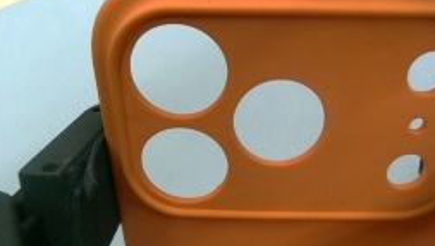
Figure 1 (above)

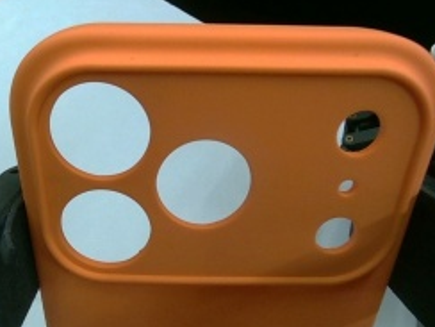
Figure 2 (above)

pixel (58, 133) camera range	311 mm
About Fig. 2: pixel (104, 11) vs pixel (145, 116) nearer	Pixel (145, 116)
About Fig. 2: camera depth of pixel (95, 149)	316 mm
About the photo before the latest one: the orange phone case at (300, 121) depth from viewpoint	261 mm
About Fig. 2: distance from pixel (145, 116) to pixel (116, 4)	197 mm
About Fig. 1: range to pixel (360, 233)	74 mm
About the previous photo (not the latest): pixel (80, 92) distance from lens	272 mm
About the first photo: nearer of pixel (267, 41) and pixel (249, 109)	Pixel (267, 41)
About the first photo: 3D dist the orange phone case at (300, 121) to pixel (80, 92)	159 mm
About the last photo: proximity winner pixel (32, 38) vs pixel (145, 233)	Pixel (145, 233)
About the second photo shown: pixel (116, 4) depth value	472 mm
